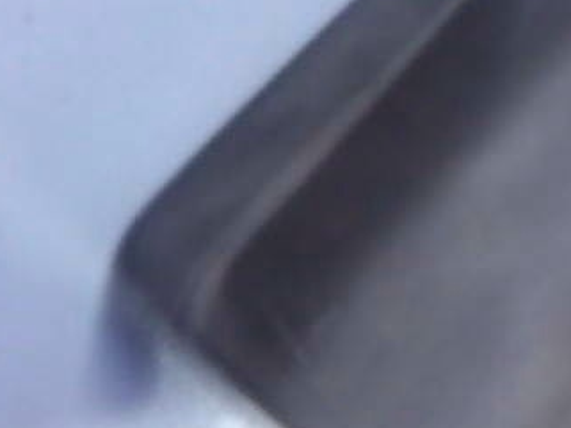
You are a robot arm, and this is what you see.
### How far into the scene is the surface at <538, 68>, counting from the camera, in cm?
8 cm, roughly.

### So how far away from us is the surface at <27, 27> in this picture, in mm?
Depth: 83 mm.

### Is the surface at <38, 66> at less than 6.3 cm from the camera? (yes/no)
no

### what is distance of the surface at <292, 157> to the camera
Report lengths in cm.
I'd say 9 cm.

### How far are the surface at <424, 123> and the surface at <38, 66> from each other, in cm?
Approximately 4 cm.

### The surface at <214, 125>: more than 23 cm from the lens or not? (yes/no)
no

